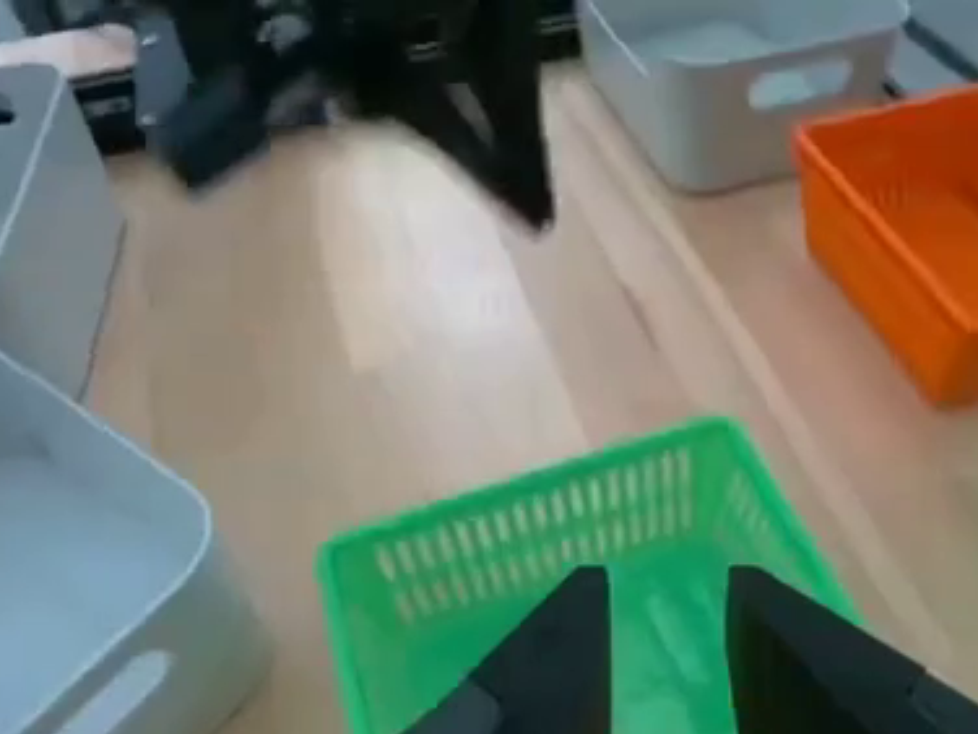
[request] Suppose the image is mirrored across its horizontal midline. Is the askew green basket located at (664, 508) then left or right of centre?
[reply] right
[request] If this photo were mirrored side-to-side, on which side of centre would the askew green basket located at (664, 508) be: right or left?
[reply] left
